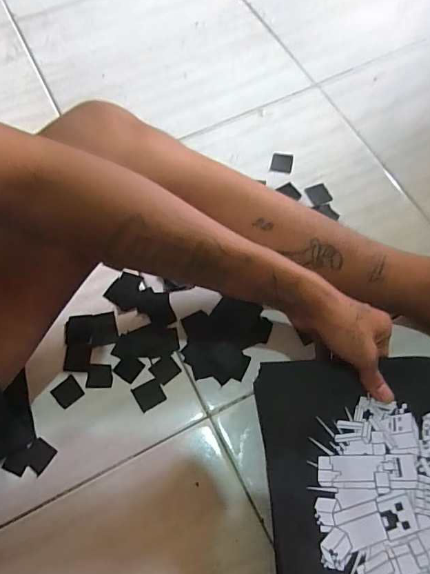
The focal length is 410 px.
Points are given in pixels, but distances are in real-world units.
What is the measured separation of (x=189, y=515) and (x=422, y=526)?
23.6 centimetres

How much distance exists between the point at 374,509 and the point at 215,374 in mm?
223

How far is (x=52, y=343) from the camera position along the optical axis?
0.512m

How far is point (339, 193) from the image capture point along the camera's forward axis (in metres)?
0.614

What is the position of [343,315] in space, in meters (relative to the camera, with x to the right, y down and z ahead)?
(0.115, 0.027, 0.360)

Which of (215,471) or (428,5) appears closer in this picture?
(215,471)

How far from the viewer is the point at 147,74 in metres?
0.708

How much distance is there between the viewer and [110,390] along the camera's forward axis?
0.497 meters

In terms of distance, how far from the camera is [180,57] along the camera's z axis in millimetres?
738

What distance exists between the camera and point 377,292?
0.466 m

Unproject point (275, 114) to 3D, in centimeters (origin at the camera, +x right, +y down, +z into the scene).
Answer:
(10.1, -27.9, 68.1)

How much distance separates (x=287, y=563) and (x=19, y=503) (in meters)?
0.299

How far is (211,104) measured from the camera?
0.705 metres

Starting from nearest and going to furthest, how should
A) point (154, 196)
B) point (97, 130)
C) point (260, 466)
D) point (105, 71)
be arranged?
point (154, 196) < point (97, 130) < point (260, 466) < point (105, 71)

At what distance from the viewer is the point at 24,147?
0.949 ft

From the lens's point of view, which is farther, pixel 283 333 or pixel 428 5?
pixel 428 5

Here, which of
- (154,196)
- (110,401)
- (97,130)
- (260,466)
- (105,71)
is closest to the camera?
(154,196)

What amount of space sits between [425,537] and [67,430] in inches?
15.61

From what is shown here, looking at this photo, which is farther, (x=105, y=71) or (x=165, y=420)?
(x=105, y=71)

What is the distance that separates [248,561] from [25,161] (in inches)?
16.77

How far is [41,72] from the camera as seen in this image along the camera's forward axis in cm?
73.4

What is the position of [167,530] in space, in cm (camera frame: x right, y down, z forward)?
(-5.1, 26.5, 42.6)

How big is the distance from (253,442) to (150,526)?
14.3 centimetres
